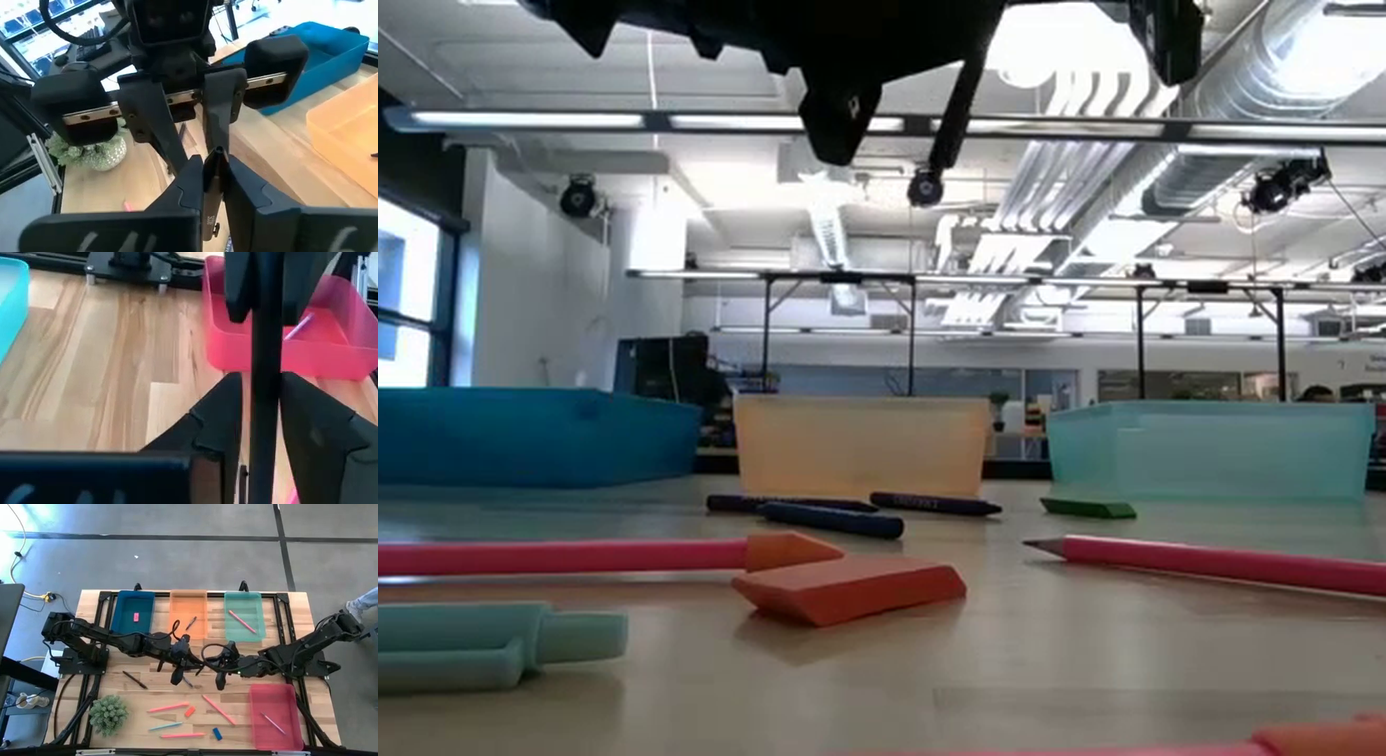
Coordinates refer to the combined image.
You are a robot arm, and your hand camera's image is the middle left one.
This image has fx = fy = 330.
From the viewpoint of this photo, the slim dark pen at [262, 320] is 10 centimetres away.
